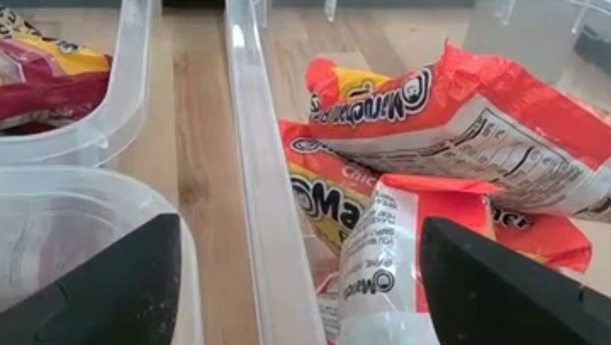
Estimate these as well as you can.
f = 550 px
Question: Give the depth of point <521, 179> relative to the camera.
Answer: 18.3 cm

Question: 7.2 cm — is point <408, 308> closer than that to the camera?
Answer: no

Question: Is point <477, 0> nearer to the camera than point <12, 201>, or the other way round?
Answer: point <12, 201>

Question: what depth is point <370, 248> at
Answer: 14.0 cm

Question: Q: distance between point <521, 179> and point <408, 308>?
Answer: 7.7 cm

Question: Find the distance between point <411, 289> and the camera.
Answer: 13.2 cm

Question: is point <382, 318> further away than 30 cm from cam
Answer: no

